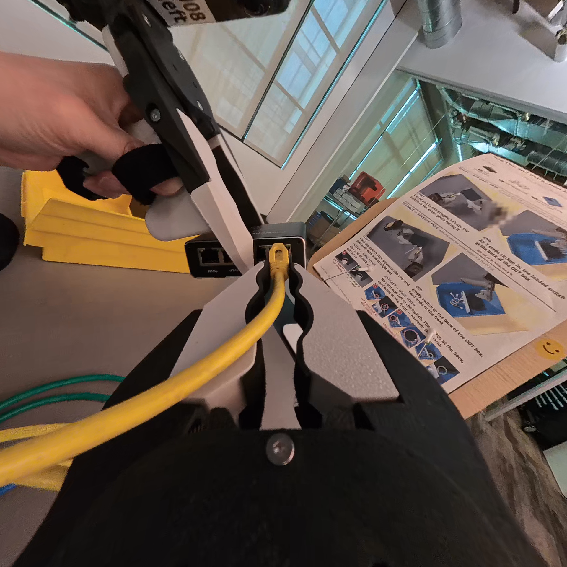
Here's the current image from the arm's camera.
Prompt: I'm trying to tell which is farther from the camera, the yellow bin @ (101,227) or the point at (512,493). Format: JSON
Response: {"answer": "point at (512,493)"}

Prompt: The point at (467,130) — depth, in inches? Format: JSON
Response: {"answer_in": 136.2}

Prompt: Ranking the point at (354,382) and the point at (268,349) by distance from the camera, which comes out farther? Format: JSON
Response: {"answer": "point at (268,349)"}

